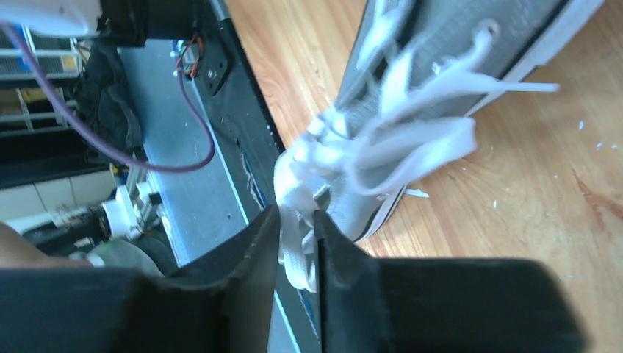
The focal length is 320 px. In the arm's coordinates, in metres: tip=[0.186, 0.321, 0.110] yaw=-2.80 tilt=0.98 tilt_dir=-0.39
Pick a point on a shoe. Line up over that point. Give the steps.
Shoe: pixel (447, 53)
Where the gripper would land: (408, 173)
Offset right in the picture: about 0.047 m
Offset up in the picture: about 0.070 m
Picture right, in the arm's axes = (cos(yaw), sin(yaw)) = (cos(-2.80), sin(-2.80)) = (-0.942, -0.335)
Picture up, in the arm's axes = (-sin(yaw), cos(yaw)) = (0.335, -0.942)
Move = offset right * picture right + offset up * picture up = 0.047 * (-0.942, -0.335) + 0.070 * (0.335, -0.942) = (-0.021, -0.082) m
New position = tip + move = (0.186, 0.321) + (-0.021, -0.082) = (0.165, 0.239) m
Distance to move = sqrt((-0.021)^2 + (-0.082)^2) = 0.085 m
Lined up before moving (within 0.02 m)? 0.085 >= 0.02, so no
